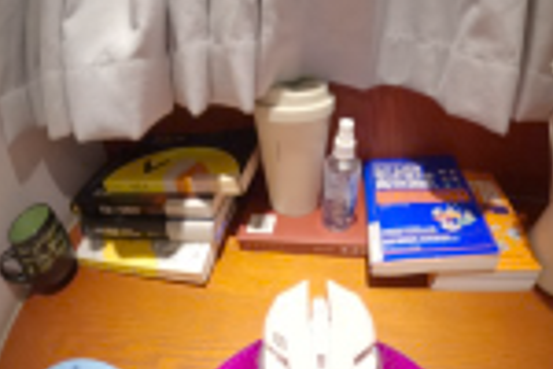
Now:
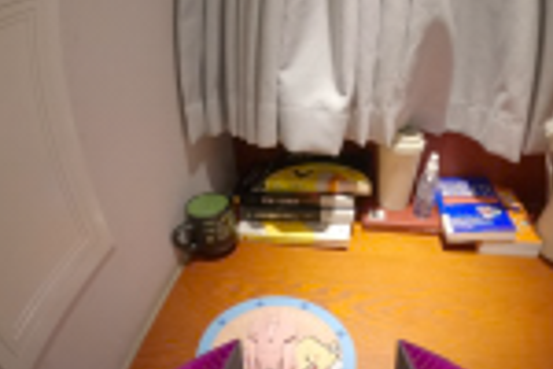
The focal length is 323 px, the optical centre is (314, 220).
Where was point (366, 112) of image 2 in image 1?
[194, 52]
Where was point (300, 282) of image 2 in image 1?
[127, 339]
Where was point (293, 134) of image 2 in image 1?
[76, 111]
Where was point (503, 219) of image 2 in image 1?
[476, 231]
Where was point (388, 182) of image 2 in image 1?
[277, 172]
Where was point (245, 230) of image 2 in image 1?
[83, 252]
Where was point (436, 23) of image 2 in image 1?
out of view
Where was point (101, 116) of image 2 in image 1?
out of view
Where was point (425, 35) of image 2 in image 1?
out of view
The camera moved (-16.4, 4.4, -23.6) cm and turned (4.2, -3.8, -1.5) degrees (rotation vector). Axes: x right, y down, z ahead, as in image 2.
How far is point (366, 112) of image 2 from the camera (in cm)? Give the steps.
In image 1: (194, 52)
Lens distortion: too large to triangulate
Depth ≈ 48.5 cm
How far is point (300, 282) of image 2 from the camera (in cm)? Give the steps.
In image 1: (127, 339)
Lens distortion: too large to triangulate
Depth ≈ 52.8 cm
